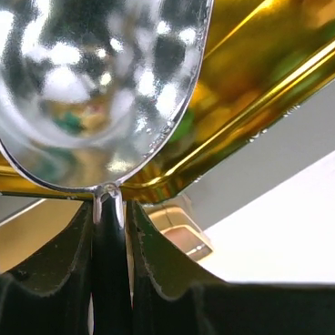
the surface at (x=226, y=217) range from camera: 53.5 cm
the surface at (x=260, y=209) observed depth: 51.3 cm
the surface at (x=281, y=197) distance to camera: 50.2 cm
depth of the surface at (x=71, y=276): 7.1 cm
